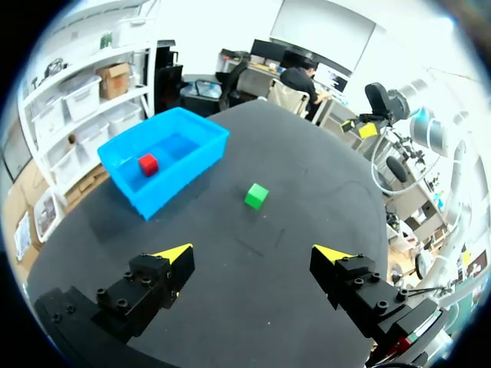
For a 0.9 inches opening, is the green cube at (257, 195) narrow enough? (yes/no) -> No.
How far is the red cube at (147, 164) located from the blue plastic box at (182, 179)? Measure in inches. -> 3.1
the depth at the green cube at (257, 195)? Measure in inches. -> 11.2
